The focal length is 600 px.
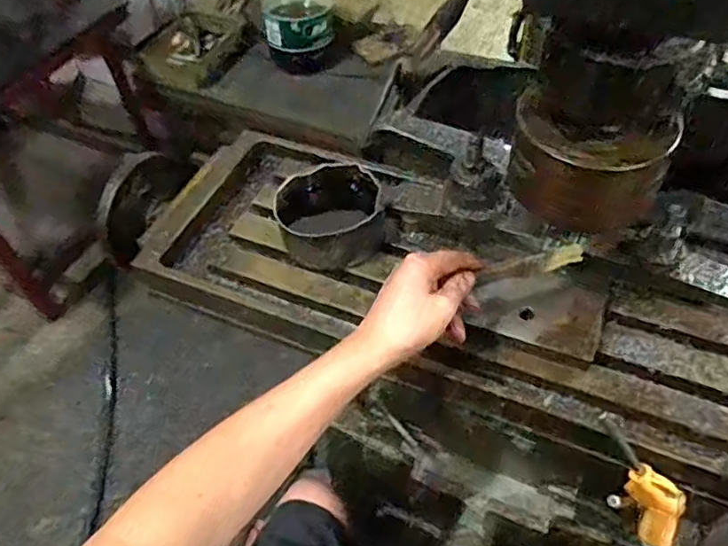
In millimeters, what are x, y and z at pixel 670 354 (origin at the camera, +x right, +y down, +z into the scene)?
(277, 73, 545)

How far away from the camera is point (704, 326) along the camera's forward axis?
0.560 metres

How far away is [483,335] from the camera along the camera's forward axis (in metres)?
0.562

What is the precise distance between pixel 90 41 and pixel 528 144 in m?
1.378

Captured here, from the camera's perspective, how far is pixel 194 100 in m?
1.565

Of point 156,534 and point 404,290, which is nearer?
point 156,534

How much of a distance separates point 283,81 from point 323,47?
140 millimetres

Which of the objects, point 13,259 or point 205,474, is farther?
point 13,259

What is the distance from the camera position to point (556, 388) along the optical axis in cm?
53.9

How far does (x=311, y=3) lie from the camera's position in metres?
1.501

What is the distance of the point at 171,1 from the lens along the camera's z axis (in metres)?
2.046

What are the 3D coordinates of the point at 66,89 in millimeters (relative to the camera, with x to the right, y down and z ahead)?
(-1104, -682, 2232)

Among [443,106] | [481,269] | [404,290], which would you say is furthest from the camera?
[443,106]

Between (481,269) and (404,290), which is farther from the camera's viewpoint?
(481,269)

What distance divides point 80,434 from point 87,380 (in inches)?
5.74

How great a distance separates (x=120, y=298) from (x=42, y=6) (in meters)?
0.751

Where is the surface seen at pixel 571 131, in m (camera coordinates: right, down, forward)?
(0.163, -0.111, 0.467)

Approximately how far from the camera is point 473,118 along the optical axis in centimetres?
81.1

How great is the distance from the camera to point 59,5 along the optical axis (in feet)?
4.539

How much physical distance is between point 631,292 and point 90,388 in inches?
53.32

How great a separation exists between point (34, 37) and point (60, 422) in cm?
89.8

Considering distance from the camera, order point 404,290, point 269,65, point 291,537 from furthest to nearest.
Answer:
1. point 269,65
2. point 291,537
3. point 404,290

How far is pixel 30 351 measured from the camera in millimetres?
1619
